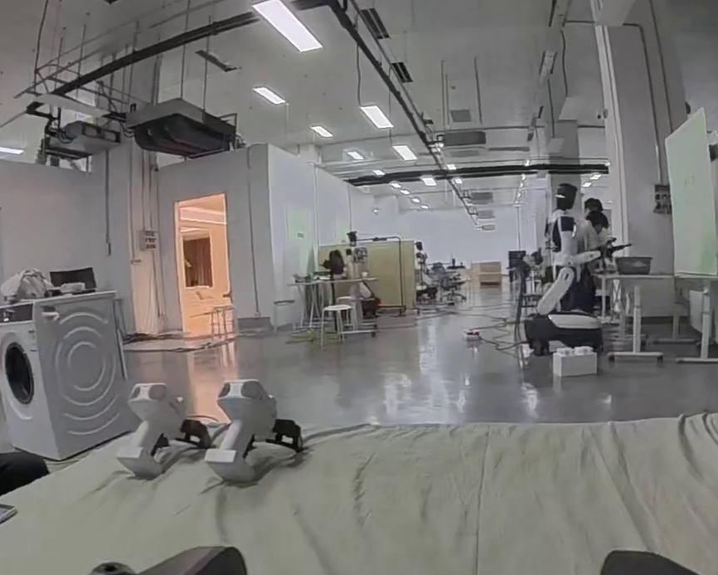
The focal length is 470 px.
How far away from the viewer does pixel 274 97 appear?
762.1 centimetres

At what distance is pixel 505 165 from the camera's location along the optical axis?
7.303 metres

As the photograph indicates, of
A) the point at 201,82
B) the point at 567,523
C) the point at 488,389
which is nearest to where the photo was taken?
the point at 567,523

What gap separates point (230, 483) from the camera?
78.2 cm

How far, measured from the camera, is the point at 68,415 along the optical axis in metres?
2.140

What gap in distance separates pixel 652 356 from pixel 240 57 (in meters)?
6.852

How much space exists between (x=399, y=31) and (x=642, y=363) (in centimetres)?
596.5

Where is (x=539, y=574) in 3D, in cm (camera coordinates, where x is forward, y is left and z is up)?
(43.6, -19.8, -32.3)

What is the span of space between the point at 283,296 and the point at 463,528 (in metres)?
6.822

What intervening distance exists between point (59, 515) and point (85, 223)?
7631 millimetres

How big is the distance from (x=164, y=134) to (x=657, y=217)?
6891 mm

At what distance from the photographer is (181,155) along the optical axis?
7.223 meters

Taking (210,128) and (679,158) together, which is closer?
(679,158)

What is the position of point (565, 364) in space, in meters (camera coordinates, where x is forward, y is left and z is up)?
(3.203, -1.513, -0.551)

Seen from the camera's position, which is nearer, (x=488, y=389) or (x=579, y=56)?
(x=488, y=389)

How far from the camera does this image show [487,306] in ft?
21.501

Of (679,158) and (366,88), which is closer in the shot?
(679,158)

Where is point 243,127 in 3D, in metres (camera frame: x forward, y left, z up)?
(7.564, 1.966, 2.689)

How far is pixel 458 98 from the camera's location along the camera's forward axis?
300.93 inches

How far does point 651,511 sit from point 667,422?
1.323 ft

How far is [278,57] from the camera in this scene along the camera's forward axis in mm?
6723

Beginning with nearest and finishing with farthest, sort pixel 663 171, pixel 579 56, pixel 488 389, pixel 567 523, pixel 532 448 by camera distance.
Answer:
1. pixel 567 523
2. pixel 532 448
3. pixel 488 389
4. pixel 663 171
5. pixel 579 56

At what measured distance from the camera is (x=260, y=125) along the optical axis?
25.127 ft
